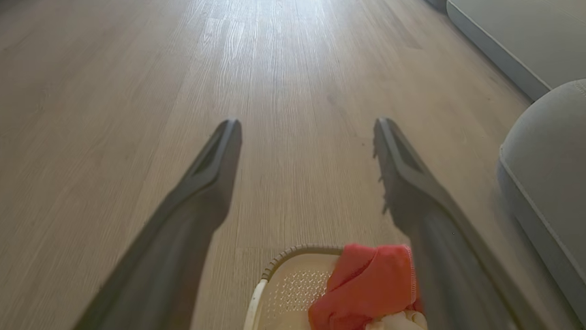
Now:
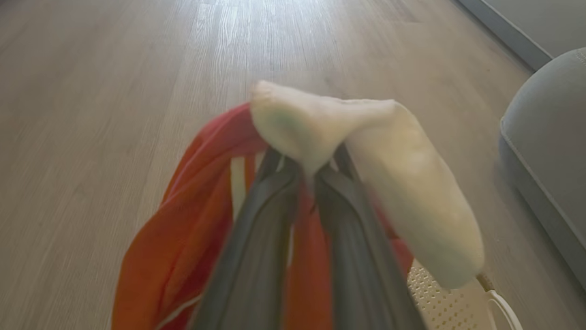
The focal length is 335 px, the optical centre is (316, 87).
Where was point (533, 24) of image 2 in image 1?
[534, 56]
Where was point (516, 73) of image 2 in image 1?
[516, 103]
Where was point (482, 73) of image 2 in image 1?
[482, 101]
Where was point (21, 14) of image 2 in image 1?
[32, 16]
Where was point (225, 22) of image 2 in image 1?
[232, 36]
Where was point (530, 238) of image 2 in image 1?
[527, 269]
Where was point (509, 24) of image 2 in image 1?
[510, 55]
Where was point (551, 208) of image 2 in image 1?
[549, 237]
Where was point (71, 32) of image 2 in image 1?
[80, 36]
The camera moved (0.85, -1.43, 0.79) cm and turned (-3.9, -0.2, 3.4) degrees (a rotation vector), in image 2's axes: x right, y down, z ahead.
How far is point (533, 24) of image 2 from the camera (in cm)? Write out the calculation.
Match in image 1: (534, 56)
Lens distortion: small
Corrected for the turn = (534, 56) rotated by (3.9, 0.2, -3.4) degrees = (535, 20)
Parallax in y = 20 - 24 = -4 px, too small to triangulate
Depth by eye ≈ 113.8 cm
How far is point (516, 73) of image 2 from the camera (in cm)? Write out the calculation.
Match in image 1: (516, 103)
Lens distortion: small
Corrected for the turn = (516, 103) rotated by (3.9, 0.2, -3.4) degrees = (518, 68)
Parallax in y = 68 - 73 = -5 px, too small to triangulate
Depth by eye ≈ 119.5 cm
